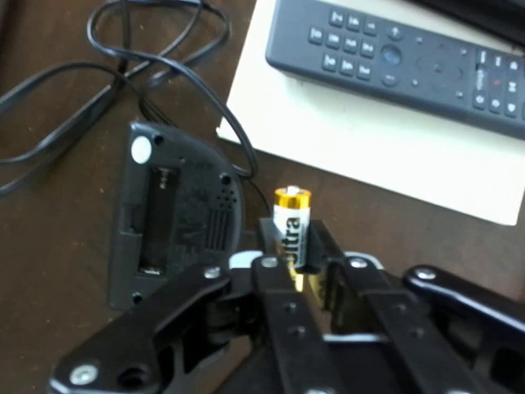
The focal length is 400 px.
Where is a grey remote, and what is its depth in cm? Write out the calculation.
Pixel: (409, 65)
Opposite edges: (410, 106), (431, 32)
Size in the image = √((431 - 410)² + (106 - 32)²) = 77 px
Actual size ≈ 4.3 cm
Distance = focal length · actual size / size in the image = 400 · 4.3 / 77 = 22.3 cm
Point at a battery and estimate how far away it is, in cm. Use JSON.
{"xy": [292, 219], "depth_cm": 16.5}
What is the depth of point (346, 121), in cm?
24.3
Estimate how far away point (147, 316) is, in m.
0.100
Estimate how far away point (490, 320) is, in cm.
10.2
